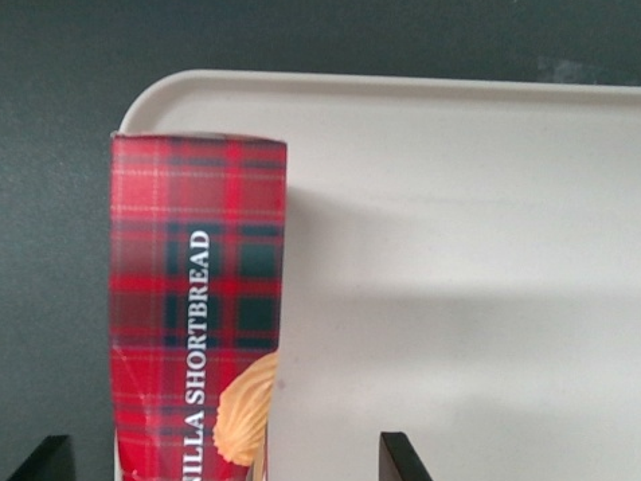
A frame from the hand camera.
Looking at this photo, what's the depth of the slim dark-red tartan cookie box at (198, 343)? (in inches) Roughly is fine. Write numbers in words.
Five inches
Which direction along the image's vertical axis must the gripper shift to point at the slim dark-red tartan cookie box at (198, 343)?
Up
